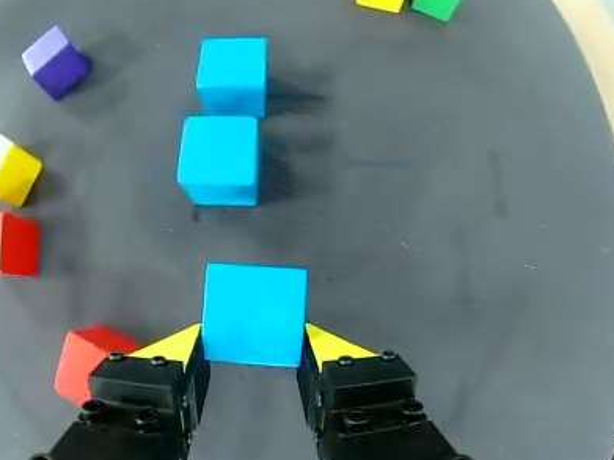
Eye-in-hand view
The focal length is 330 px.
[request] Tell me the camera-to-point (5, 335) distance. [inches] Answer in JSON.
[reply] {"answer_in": 4.7}
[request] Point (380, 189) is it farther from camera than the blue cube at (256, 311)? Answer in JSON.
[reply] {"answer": true}
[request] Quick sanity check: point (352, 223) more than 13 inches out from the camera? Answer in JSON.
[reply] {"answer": false}
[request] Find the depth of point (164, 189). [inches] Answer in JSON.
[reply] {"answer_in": 5.8}
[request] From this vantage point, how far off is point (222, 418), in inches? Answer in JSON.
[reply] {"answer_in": 5.1}
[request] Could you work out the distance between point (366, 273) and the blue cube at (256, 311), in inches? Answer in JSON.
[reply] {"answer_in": 2.9}
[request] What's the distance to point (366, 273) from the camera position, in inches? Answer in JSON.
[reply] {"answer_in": 5.8}
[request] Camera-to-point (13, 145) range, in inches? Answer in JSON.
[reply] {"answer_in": 4.5}
